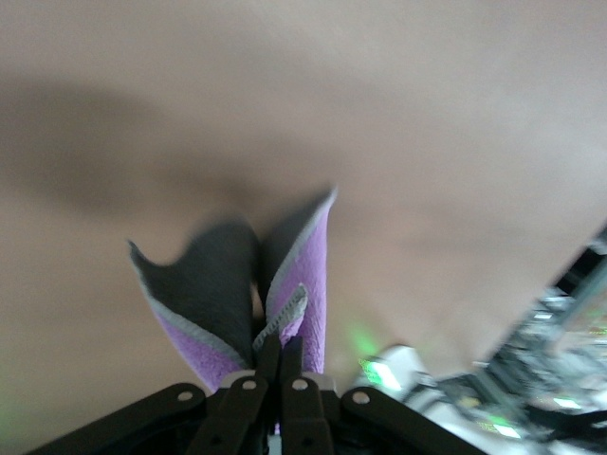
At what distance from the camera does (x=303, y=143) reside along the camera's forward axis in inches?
20.72

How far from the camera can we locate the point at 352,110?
53.0 cm

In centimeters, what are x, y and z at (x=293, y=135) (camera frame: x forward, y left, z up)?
(51.1, 1.8, 13.4)

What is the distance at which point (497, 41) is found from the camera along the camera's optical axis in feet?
1.88

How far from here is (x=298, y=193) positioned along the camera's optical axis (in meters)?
0.57

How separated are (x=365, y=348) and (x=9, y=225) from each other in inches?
31.92

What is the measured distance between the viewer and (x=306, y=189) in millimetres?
576

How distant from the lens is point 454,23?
52.2 centimetres

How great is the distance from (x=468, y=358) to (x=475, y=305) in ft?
1.27

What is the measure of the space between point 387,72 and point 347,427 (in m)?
0.51

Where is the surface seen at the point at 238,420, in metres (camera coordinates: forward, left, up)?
(0.096, 0.018, -0.050)

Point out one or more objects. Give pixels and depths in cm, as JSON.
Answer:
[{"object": "towel", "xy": [306, 275], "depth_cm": 19.0}]

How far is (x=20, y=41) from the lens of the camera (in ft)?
1.08

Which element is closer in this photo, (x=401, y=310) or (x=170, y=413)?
(x=170, y=413)

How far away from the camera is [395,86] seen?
0.54 m

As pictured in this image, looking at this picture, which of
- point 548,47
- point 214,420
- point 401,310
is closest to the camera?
point 214,420

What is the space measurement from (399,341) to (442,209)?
453 mm

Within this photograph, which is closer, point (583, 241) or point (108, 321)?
point (108, 321)
